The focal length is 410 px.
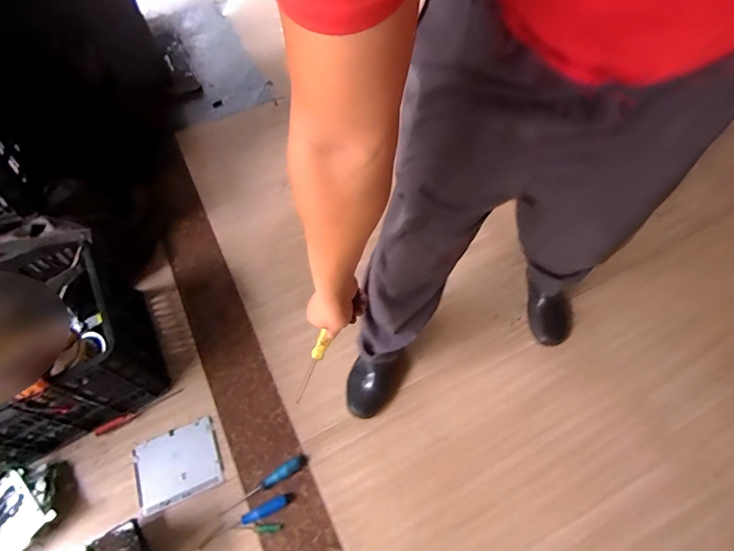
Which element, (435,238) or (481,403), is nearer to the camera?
(435,238)

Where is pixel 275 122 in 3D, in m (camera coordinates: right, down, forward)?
(-0.361, -0.599, 1.593)

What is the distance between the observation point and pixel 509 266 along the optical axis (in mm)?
1218

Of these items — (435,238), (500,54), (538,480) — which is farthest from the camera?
(538,480)

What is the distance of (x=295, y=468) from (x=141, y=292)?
67.0 centimetres

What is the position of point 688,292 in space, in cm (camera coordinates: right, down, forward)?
(95.9, 5.1, 121.1)

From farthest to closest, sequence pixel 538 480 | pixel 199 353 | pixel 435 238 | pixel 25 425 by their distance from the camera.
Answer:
pixel 199 353
pixel 538 480
pixel 25 425
pixel 435 238

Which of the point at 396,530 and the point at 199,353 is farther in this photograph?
the point at 199,353

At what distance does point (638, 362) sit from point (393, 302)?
77.7 centimetres

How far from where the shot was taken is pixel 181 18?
80.34 inches

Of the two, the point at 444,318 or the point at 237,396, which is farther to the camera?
the point at 444,318

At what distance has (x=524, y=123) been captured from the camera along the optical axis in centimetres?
46.8

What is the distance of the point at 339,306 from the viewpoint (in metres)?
0.54

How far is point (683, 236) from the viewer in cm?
131.4

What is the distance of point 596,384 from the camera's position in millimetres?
1060

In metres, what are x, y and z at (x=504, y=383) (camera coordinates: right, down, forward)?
(0.356, 0.280, 1.053)

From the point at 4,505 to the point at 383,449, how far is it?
32.24 inches

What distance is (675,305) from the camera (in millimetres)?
1184

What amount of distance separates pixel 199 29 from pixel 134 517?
6.935 feet

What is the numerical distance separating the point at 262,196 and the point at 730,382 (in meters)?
1.45

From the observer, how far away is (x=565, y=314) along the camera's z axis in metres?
1.13

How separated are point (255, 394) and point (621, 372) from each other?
3.155 feet

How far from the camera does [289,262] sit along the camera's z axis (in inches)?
49.03
